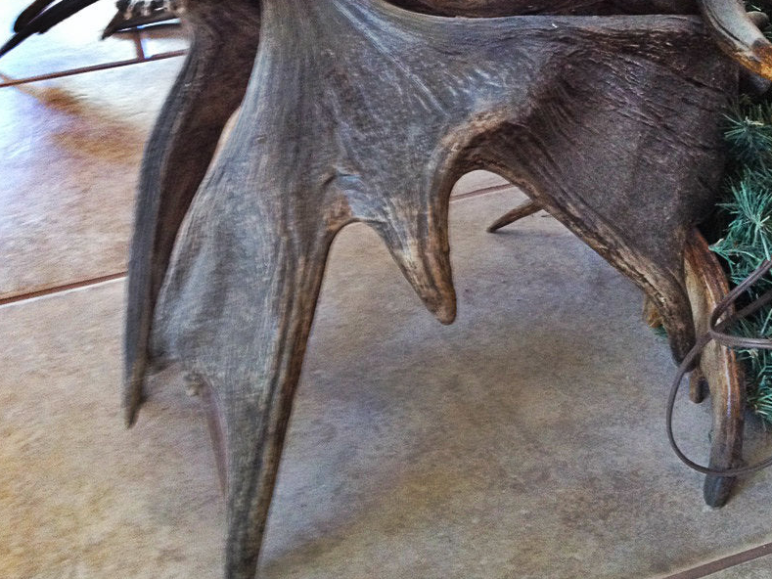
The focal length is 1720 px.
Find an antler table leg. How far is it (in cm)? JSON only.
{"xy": [398, 178], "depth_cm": 114.2}
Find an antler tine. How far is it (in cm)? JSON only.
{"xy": [739, 21], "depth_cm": 113.0}
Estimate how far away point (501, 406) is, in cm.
125.4
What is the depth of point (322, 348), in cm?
132.4
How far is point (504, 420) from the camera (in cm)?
124.1
